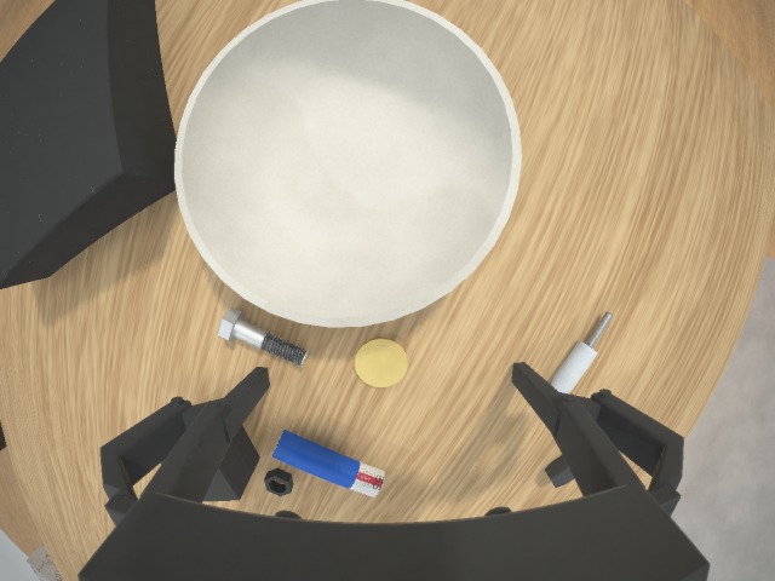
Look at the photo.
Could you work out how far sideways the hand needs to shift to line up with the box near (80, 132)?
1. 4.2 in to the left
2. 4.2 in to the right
1.

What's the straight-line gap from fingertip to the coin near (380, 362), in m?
0.009 m

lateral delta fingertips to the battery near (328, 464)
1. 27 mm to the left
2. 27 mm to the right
1.

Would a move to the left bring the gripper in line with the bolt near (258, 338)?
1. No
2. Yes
2.

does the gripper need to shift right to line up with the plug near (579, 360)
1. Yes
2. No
1.

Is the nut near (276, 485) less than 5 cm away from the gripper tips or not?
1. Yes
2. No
2.

